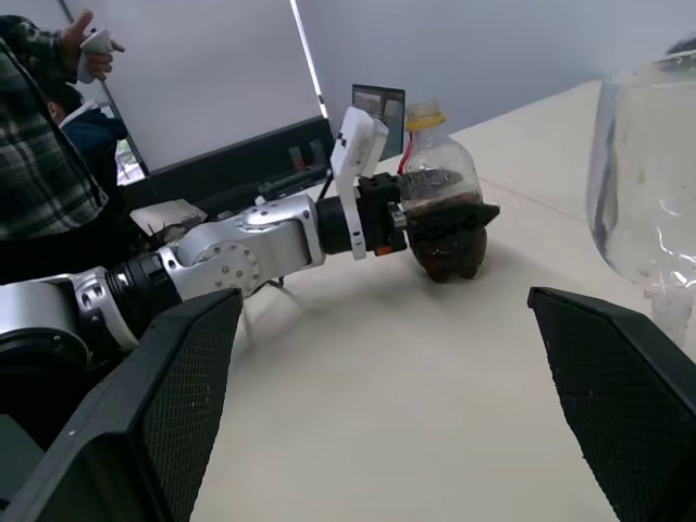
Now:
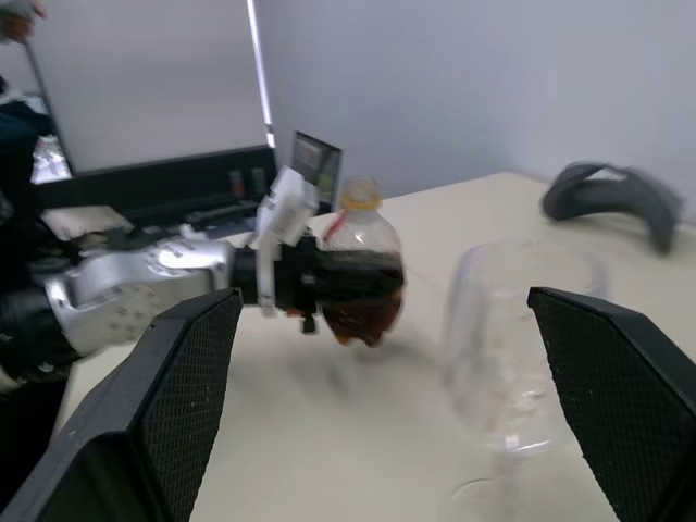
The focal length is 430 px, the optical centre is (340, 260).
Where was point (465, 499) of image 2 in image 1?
hidden
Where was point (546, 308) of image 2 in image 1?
on the gripper
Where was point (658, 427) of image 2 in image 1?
on the gripper
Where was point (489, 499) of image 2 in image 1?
hidden
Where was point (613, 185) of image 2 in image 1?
out of view
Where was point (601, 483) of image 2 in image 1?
on the gripper
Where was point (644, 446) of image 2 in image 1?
on the gripper
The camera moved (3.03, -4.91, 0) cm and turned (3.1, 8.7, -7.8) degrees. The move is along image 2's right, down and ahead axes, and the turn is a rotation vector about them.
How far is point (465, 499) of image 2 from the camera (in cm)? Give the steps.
In image 1: hidden, so can't triangulate
Estimated depth ≈ 27.9 cm
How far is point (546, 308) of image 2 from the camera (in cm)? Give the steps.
In image 1: it moves with the camera, so can't triangulate
Estimated depth ≈ 9.6 cm
